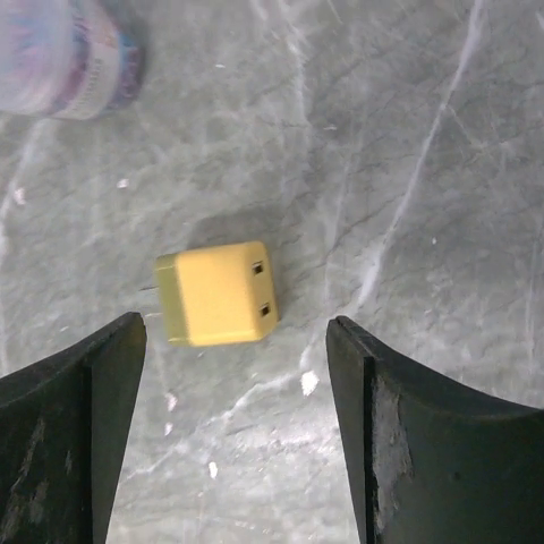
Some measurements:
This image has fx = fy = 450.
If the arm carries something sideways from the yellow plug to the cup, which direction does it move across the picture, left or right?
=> left
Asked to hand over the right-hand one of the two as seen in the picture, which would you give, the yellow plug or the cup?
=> the yellow plug
